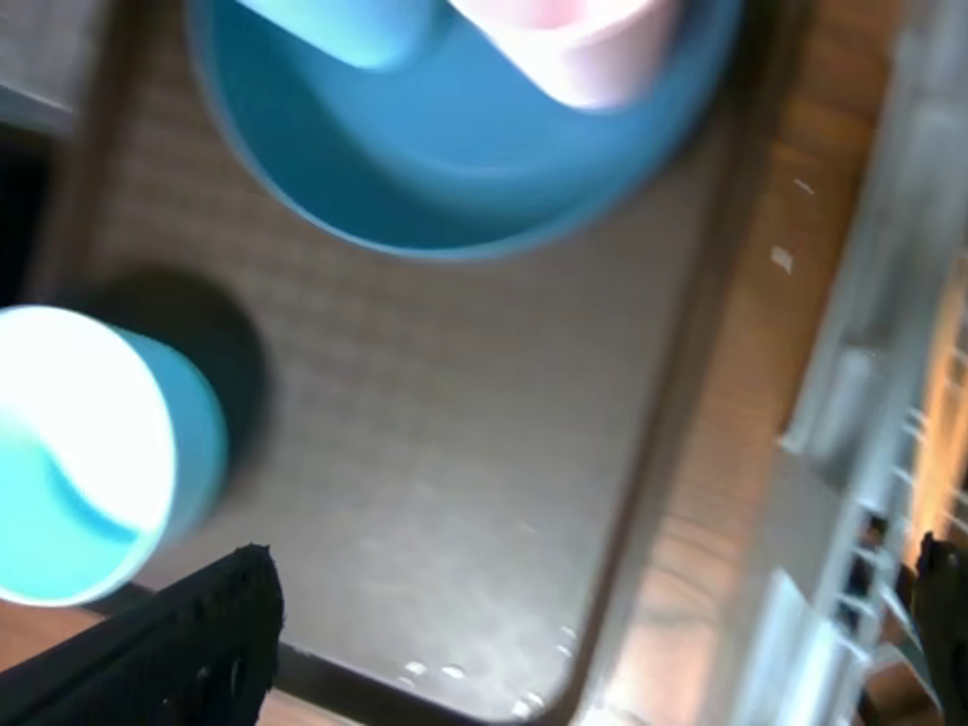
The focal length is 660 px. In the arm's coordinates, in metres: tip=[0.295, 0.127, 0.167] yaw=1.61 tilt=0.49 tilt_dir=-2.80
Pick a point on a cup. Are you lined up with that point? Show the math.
Cup: pixel (85, 424)
Spot straight below the gripper: (652, 461)
Offset right in the image ≈ -0.265 m
Offset up in the image ≈ 0.011 m
Image right, in the arm's axes = (cos(yaw), sin(yaw)) = (cos(1.61), sin(1.61)) = (-0.039, 0.999)
Image up, in the arm's axes = (-sin(yaw), cos(yaw)) = (-0.999, -0.039)
Move = offset right × image right + offset up × image up = -0.265 × (-0.039, 0.999) + 0.011 × (-0.999, -0.039) = (-0.001, -0.265) m
Target = tip + move = (0.295, 0.127) + (-0.001, -0.265) = (0.294, -0.138) m
Distance to move = √((-0.001)² + (-0.265)²) = 0.265 m
Lined up (within 0.02 m)? 0.265 ≥ 0.02, so no
